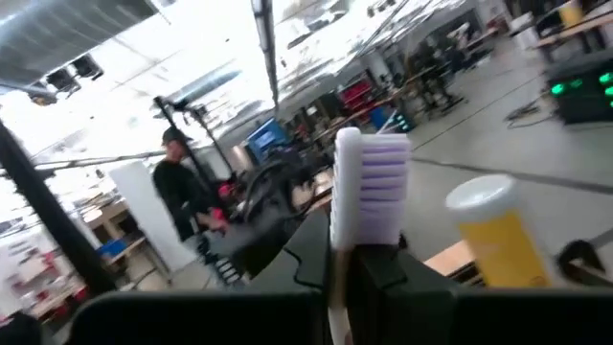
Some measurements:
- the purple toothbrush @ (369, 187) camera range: 0.08 m
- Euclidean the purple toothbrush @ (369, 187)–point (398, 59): 5.46 m
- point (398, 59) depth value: 5.01 m
